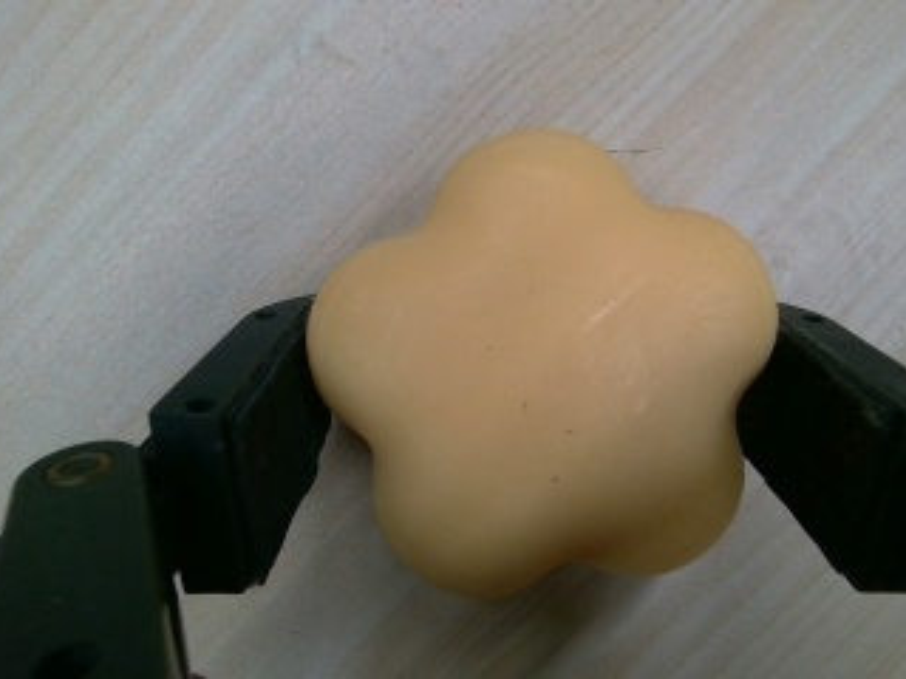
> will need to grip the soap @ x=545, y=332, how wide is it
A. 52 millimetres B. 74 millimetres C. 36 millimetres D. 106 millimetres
A
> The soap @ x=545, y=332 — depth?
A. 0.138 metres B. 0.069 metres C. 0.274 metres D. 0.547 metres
B
